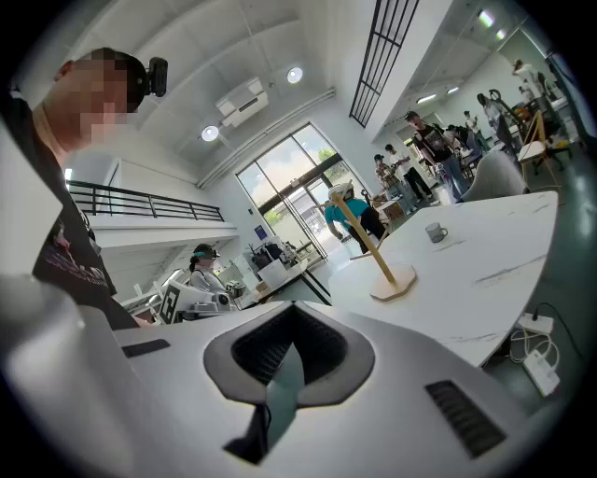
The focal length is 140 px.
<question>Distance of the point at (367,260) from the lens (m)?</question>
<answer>0.65 meters</answer>
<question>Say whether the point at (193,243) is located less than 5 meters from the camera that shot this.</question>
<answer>yes</answer>
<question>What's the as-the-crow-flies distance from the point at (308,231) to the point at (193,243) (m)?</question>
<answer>3.38 meters</answer>
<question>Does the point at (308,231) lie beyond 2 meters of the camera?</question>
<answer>yes</answer>
